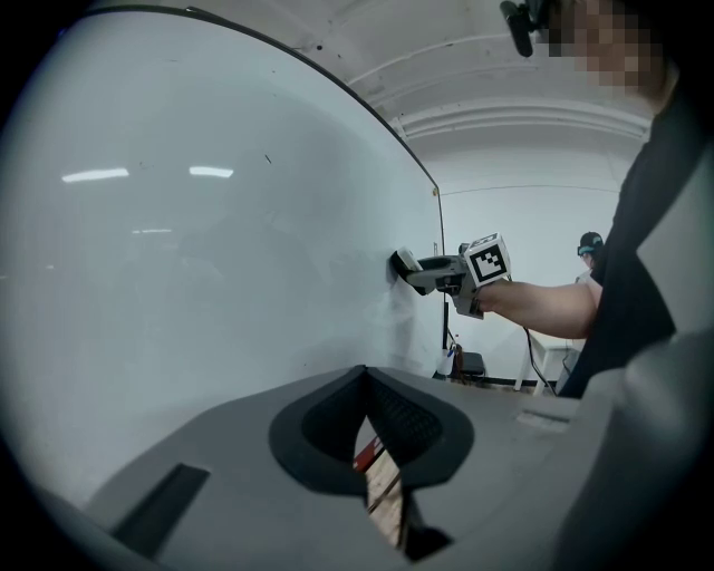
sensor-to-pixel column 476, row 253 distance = 9.7 inches
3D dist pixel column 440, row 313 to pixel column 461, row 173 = 70.9 inches
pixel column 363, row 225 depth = 11.3 inches
